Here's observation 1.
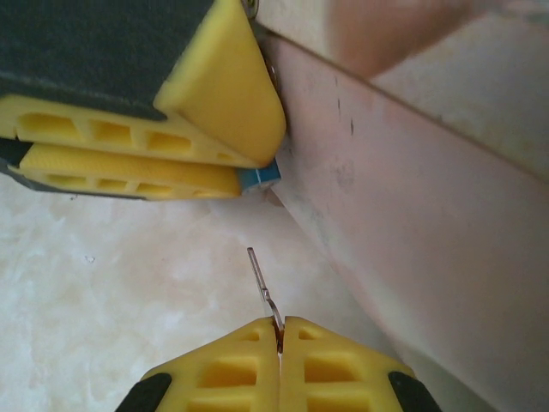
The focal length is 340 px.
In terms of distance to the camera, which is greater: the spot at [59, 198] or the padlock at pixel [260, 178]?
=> The spot at [59, 198].
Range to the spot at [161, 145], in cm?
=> About 8cm.
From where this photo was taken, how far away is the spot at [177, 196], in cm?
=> About 11cm.
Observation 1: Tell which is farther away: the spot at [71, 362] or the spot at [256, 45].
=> The spot at [71, 362].
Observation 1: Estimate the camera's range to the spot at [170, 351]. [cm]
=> About 16cm.
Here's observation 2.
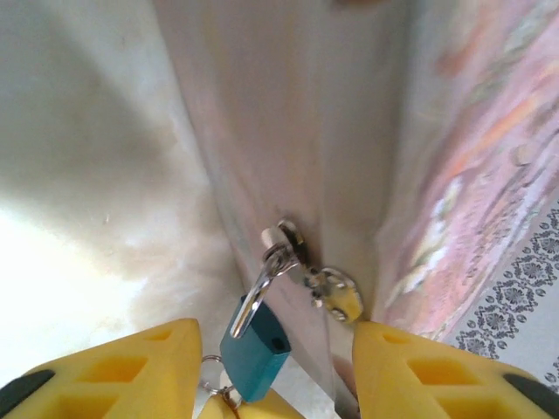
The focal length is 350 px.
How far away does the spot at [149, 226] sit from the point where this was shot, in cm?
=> About 13cm.
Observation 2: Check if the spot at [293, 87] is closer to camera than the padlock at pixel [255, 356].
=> Yes.
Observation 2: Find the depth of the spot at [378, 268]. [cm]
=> About 8cm.
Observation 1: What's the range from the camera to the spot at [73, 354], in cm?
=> About 17cm.
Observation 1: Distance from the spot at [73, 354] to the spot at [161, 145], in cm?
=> About 14cm.
